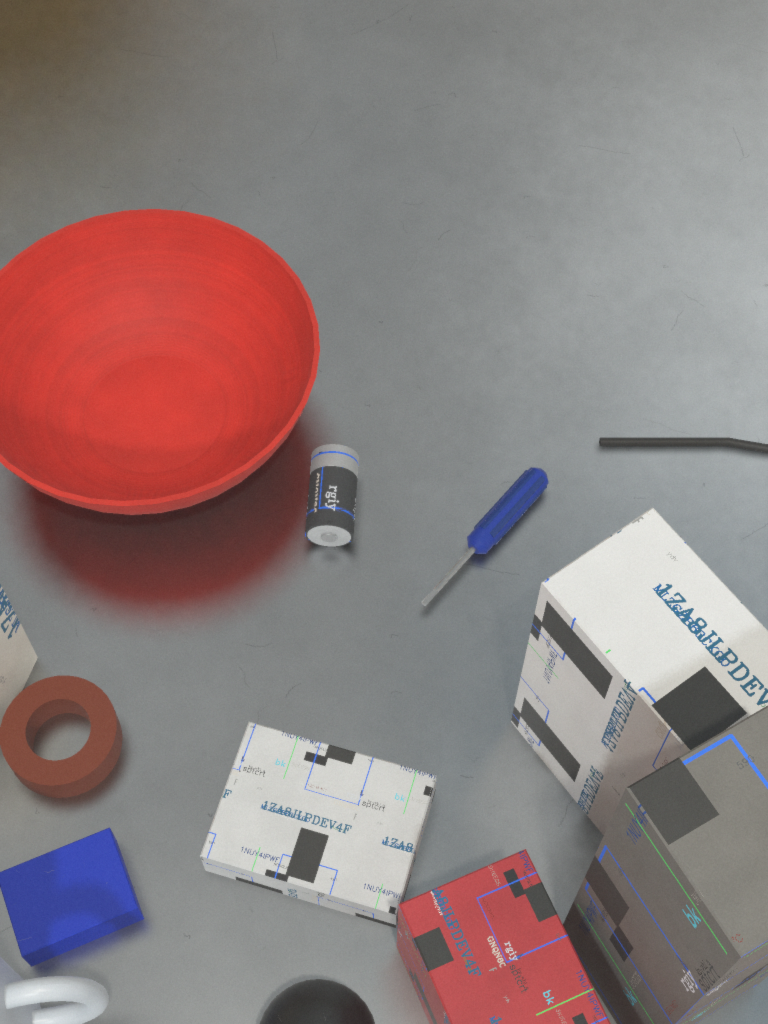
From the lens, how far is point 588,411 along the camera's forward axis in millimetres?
835

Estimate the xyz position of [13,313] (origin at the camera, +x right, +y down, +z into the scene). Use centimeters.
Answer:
(-20.5, -11.0, 81.1)

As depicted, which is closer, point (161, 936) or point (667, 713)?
point (667, 713)

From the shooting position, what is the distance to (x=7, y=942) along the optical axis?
0.689 m

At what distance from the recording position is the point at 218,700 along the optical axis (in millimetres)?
749

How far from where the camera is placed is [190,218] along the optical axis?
2.687 ft

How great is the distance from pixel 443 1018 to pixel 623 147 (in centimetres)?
56.2

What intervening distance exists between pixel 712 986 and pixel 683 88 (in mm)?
629

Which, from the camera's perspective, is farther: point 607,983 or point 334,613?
point 334,613

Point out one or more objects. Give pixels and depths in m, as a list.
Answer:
- box (320,823): 0.690 m
- screwdriver (499,519): 0.785 m

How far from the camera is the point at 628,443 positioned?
820 mm

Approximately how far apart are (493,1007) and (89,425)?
39.8cm

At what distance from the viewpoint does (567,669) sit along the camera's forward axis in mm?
633

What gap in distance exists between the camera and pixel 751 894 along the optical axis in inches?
19.22

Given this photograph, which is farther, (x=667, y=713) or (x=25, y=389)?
(x=25, y=389)

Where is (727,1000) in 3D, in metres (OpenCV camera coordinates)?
(0.152, 0.217, 0.650)

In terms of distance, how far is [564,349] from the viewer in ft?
2.808

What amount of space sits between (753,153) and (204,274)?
361 millimetres
